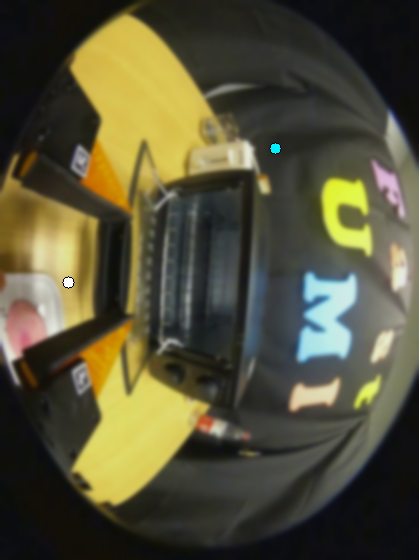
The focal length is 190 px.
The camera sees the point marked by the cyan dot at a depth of 566 millimeters.
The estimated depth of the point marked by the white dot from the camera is 153 millimeters.
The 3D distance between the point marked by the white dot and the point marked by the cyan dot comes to 827 millimeters.
